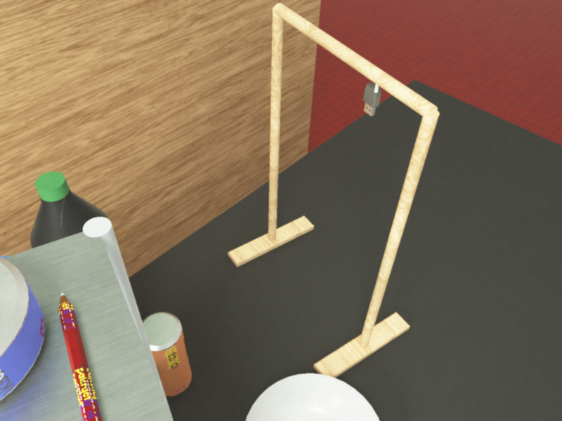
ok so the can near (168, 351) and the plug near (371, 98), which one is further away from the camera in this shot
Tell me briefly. The can is more distant.
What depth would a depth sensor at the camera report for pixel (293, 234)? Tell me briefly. Its depth is about 88.2 centimetres.
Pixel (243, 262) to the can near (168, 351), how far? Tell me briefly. 26.5 centimetres
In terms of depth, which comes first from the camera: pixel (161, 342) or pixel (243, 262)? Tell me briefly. Pixel (161, 342) is nearer.
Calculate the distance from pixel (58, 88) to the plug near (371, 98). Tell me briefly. Straight line: 66.1 centimetres.
